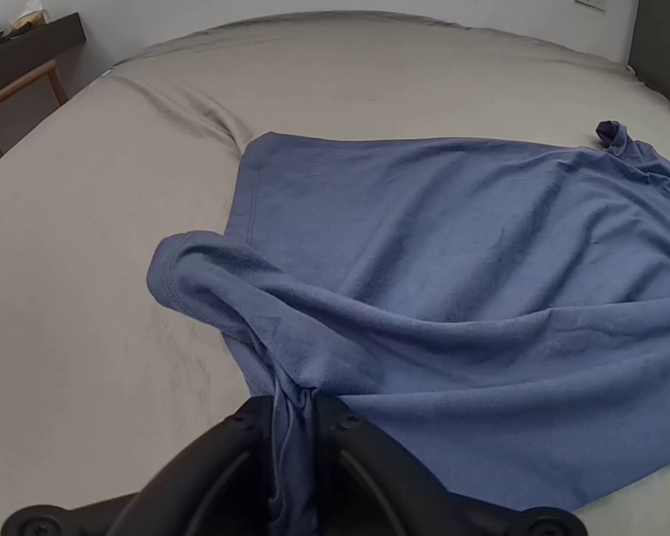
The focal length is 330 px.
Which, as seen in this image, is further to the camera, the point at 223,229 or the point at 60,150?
the point at 60,150

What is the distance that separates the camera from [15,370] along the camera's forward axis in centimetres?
16.7

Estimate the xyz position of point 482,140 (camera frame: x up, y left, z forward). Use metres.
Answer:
(0.132, -0.159, 0.319)

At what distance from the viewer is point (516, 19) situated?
912 millimetres

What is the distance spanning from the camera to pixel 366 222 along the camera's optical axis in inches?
9.59

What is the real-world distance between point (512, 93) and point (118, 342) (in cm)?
63.5

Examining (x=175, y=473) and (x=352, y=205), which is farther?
(x=352, y=205)

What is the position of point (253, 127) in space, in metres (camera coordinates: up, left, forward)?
(0.174, 0.098, 0.379)

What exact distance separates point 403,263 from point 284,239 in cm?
8.5

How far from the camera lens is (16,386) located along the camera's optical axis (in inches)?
6.28

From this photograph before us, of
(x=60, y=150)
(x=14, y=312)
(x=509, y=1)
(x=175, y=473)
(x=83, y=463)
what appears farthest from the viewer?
(x=509, y=1)

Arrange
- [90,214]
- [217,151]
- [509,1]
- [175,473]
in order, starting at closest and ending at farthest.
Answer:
[175,473] → [90,214] → [217,151] → [509,1]

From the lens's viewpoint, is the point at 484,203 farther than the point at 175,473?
Yes

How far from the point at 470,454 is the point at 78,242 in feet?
1.153

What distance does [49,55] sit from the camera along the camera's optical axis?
2.352 ft

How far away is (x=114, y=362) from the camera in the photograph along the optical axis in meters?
0.181

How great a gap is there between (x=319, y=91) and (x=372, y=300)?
382mm

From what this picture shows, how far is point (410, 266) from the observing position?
8.54 inches

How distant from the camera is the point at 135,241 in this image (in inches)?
9.99

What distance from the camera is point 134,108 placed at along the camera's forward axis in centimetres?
47.1

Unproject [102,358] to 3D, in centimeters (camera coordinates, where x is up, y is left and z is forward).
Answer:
(-6.3, 15.4, 18.3)

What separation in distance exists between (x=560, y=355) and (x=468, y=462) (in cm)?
8.3

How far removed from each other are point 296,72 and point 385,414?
564 millimetres
